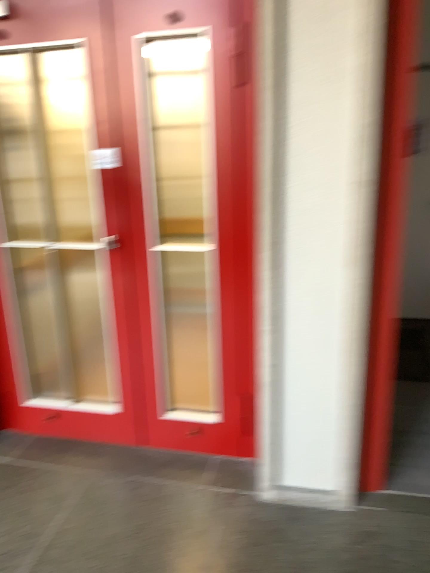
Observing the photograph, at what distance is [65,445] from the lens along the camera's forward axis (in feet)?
8.41

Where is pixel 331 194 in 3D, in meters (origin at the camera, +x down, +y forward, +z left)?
(-0.33, 1.74, -0.42)

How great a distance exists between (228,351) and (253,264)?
1.41 ft

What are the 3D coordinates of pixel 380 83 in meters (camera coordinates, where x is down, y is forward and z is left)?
(-0.67, 1.59, -0.55)

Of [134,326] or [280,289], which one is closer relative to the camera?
[280,289]

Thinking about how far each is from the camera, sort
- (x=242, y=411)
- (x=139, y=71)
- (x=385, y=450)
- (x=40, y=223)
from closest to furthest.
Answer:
1. (x=139, y=71)
2. (x=385, y=450)
3. (x=242, y=411)
4. (x=40, y=223)

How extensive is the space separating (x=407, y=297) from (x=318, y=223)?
106 inches

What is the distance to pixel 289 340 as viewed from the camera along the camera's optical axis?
6.31ft

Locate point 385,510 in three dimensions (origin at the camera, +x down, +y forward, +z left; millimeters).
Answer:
(959, 2045, -719)

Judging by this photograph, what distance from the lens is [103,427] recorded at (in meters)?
2.56

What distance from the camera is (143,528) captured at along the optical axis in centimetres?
198

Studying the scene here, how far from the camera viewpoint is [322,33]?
5.22ft

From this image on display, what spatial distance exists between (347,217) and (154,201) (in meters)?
0.87

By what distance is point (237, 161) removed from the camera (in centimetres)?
200

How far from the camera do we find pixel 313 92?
1.65 meters

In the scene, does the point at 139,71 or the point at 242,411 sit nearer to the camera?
the point at 139,71

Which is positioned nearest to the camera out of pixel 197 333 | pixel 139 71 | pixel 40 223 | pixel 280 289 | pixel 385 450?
pixel 280 289

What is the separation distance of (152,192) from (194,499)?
138 centimetres

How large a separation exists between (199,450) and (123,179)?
1.38 m

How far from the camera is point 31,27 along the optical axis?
6.68ft

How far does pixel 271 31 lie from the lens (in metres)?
1.58

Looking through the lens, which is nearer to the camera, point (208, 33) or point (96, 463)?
point (208, 33)

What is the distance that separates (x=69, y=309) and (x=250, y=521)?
4.69 ft
